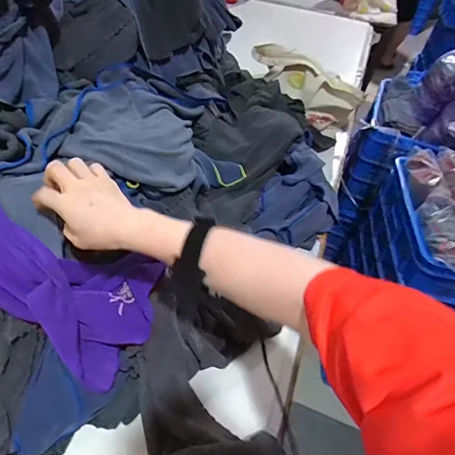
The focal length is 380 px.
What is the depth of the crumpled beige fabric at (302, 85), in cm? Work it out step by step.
Edges: (251, 52), (355, 116)
Real size ≈ 33.6 cm
Size in the image = √((355 − 251)² + (116 − 52)²) = 122 px
Depth = focal length × real size / size in the image = 380 × 33.6 / 122 = 104.7 cm
